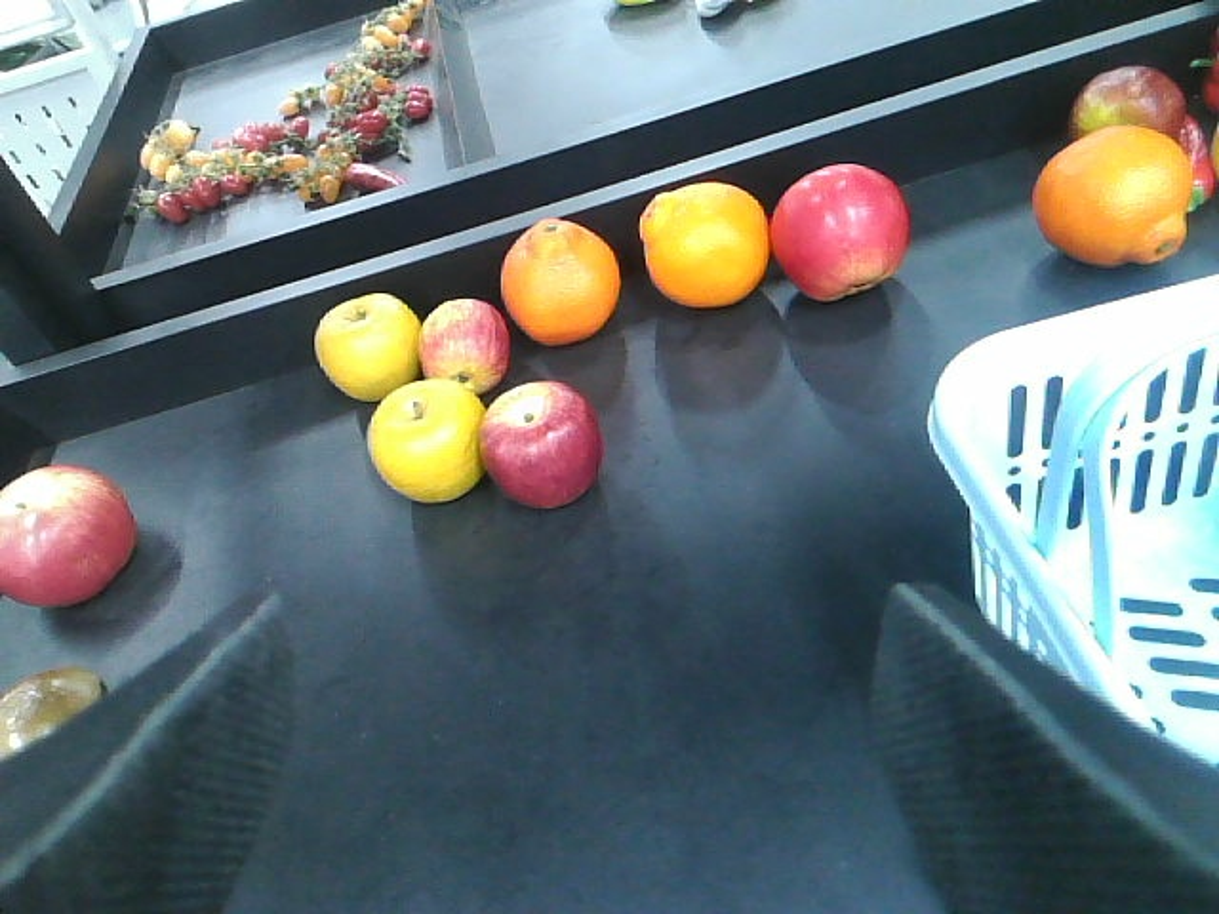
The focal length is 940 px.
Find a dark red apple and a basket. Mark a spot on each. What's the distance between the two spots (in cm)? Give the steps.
Dark red apple: at (840, 223), depth ~ 63.6 cm
Basket: at (1073, 423), depth ~ 41.3 cm
Difference in the image plane ~ 13.9 cm
Depth difference = 63.6 - 41.3 = 22.3 cm
Straight-line distance = sqrt(difference in the image plane**2 + depth difference**2) = sqrt(13.9**2 + 22.3**2) = 26.3 cm
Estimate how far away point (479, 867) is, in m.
0.45
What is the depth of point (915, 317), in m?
0.66
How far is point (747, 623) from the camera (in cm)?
51.7
